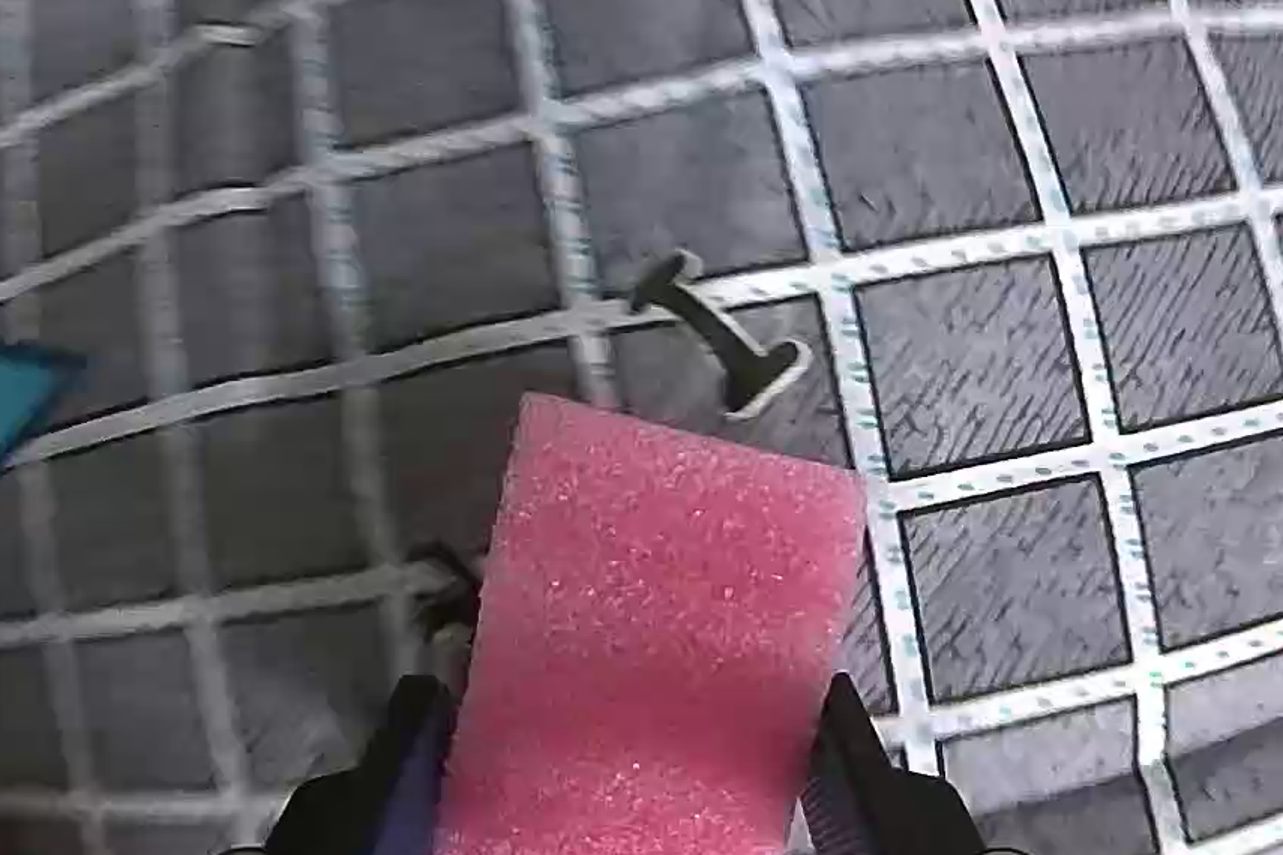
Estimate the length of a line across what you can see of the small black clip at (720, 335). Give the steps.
True size ≈ 2.5 cm
Edges: (647, 262), (779, 394)
Size in the image = √((779 − 647)² + (394 − 262)²) = 187 px
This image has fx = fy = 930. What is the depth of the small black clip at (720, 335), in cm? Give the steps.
Depth = focal length × true size / size in the image = 930 × 2.5 / 187 = 12.4 cm
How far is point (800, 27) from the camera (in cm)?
12.3
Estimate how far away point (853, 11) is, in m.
0.12
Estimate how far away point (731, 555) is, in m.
0.11
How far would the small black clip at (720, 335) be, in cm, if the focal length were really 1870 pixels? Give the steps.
Depth = focal length × true size / size in the image = 1870 × 2.5 / 187 = 25.0 cm
